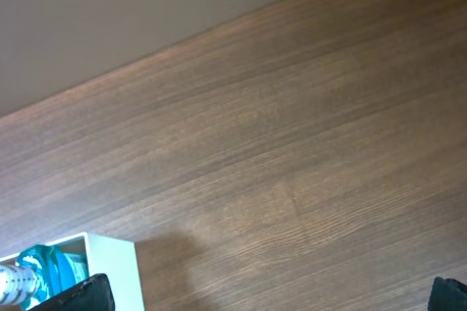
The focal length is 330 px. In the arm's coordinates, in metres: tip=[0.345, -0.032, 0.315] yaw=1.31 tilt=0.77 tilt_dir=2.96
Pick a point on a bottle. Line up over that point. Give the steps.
Bottle: pixel (48, 271)
Where the gripper would land: (299, 287)
Gap right in the image ≈ -0.235 m
Gap up in the image ≈ 0.011 m
Image right, in the arm's axes = (cos(yaw), sin(yaw)) = (cos(1.31), sin(1.31)) = (0.258, 0.966)
Image up, in the arm's axes = (-sin(yaw), cos(yaw)) = (-0.966, 0.258)
Move = gap right × image right + gap up × image up = -0.235 × (0.258, 0.966) + 0.011 × (-0.966, 0.258) = (-0.071, -0.224) m
Goal = tip + move = (0.345, -0.032) + (-0.071, -0.224) = (0.274, -0.256) m
Length of the move = √((-0.071)² + (-0.224)²) = 0.235 m
Lined up to begin with (within 0.02 m)? 0.235 ≥ 0.02, so no
